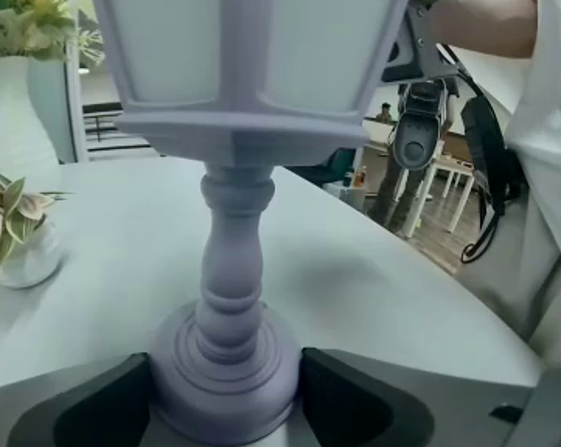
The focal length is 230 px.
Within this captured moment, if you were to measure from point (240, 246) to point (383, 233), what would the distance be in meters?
0.269

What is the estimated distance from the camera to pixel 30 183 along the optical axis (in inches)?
7.41

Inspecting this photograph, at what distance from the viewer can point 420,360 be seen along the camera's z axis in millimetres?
127

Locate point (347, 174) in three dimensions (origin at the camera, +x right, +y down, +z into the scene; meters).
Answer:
(0.789, -0.572, 2.764)

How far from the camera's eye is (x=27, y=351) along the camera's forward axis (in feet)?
0.226

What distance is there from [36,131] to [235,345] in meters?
0.357

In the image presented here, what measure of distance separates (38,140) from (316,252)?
1.212 ft

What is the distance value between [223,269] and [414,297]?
0.179m

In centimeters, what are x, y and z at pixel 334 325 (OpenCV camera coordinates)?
(3.7, 6.5, 14.5)

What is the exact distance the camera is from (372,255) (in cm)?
23.6

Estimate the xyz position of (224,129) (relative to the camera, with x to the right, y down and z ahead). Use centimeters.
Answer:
(-0.8, -1.5, 3.4)

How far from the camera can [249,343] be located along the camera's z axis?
0.084m

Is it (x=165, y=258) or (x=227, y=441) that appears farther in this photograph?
(x=165, y=258)

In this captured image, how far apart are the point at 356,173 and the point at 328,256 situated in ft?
9.029

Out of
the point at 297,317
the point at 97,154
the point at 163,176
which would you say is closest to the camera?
the point at 297,317

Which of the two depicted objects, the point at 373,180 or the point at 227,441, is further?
the point at 373,180

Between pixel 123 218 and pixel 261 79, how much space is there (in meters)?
0.255

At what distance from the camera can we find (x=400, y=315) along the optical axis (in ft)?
0.532

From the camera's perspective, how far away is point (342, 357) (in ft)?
0.251

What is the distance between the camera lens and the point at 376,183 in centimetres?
285.6

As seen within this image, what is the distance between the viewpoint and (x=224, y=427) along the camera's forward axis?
0.223 feet

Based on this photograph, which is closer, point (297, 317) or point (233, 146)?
point (233, 146)

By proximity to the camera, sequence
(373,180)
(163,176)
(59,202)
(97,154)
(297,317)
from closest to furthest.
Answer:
(297,317), (59,202), (163,176), (97,154), (373,180)
